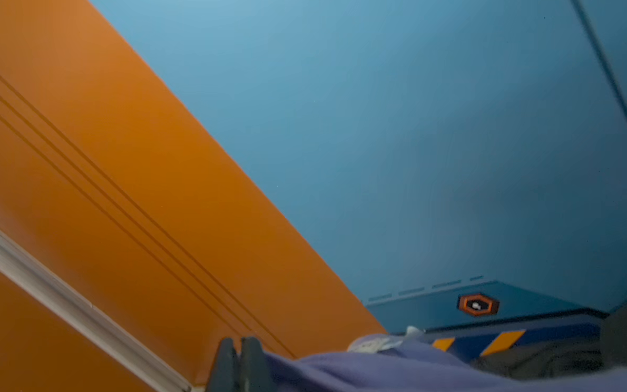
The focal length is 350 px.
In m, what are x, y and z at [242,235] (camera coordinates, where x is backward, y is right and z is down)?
(-0.504, -0.105, 0.051)

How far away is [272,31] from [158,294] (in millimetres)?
542

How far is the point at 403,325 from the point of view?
1.866 ft

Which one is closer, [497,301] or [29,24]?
[29,24]

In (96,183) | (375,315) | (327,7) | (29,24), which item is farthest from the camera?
(375,315)

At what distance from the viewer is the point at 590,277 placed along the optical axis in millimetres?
447

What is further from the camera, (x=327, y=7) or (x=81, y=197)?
(x=81, y=197)

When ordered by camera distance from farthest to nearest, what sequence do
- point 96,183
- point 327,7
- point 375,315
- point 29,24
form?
point 375,315
point 96,183
point 29,24
point 327,7

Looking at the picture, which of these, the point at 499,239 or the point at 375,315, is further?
the point at 375,315

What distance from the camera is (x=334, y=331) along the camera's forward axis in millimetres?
616

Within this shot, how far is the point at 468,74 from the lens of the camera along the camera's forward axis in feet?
1.046

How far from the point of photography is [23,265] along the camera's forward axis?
0.671 metres

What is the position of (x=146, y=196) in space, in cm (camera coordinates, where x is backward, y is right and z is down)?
(-48.6, -24.7, 0.1)

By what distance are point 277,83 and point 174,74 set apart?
0.375 ft

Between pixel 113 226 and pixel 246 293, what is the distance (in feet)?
0.812

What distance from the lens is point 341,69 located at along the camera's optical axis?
328mm

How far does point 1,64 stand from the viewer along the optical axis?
1.209 ft

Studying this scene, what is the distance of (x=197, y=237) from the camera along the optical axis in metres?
0.528

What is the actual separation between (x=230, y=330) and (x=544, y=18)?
0.633m

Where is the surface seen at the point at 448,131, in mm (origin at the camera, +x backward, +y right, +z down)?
(-357, 120, -58)

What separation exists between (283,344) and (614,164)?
52.6 cm

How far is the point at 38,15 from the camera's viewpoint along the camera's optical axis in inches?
12.66

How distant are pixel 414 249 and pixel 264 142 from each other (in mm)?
217
